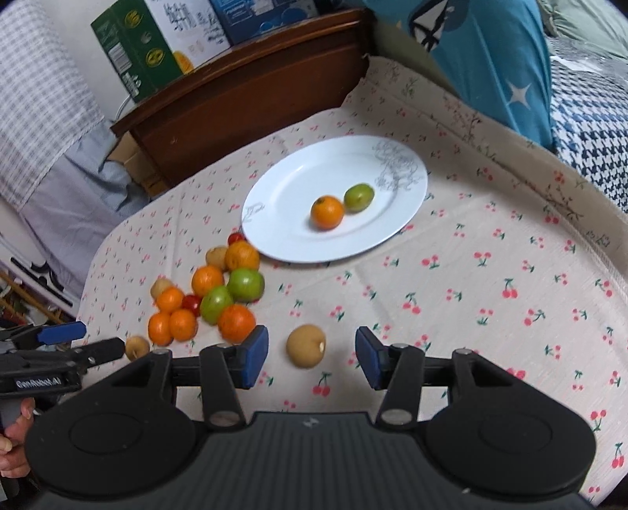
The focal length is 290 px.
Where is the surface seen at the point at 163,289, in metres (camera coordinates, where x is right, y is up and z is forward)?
(-0.159, -0.027, 0.287)

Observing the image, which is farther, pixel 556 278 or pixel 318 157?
pixel 318 157

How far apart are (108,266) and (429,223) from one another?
0.472 m

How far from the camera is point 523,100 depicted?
16.2cm

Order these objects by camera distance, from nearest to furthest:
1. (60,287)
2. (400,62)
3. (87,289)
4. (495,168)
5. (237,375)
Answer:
(237,375)
(495,168)
(400,62)
(87,289)
(60,287)

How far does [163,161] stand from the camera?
488mm

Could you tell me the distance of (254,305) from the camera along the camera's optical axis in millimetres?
254

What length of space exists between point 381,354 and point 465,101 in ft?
0.799

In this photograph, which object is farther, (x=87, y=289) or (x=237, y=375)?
(x=87, y=289)

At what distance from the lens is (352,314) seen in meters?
0.215

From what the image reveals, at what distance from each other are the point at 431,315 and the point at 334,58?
1.381 ft

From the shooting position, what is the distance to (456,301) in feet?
0.628

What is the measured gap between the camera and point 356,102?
417 millimetres

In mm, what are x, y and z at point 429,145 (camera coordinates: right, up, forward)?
(140, 139, 302)

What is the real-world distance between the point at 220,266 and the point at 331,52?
37.7cm

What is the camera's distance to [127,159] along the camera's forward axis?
61.9 cm

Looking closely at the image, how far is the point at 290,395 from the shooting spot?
0.627 ft

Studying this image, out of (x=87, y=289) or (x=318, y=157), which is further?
(x=87, y=289)

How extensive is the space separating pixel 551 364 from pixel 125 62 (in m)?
0.641

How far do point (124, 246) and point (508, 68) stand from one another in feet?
1.818

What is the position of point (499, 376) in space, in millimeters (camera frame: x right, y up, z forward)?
(54, -32, 67)

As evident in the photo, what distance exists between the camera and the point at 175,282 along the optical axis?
0.315 meters

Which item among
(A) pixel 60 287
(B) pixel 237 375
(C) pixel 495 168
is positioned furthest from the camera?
(A) pixel 60 287
